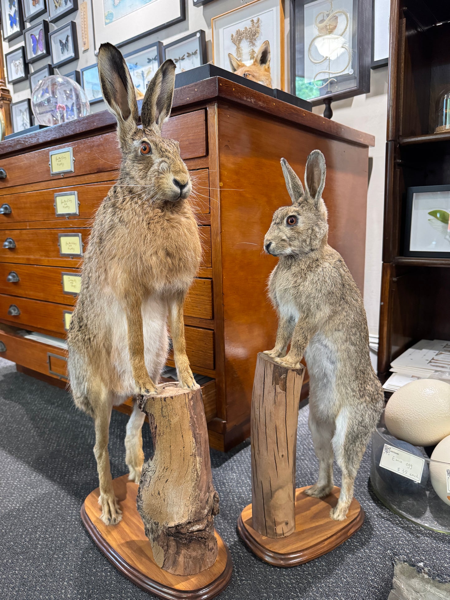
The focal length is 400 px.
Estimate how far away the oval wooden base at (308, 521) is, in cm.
80.3
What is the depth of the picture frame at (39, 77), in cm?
258.0
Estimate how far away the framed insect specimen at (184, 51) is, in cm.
177.7
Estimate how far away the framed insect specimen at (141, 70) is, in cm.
194.9
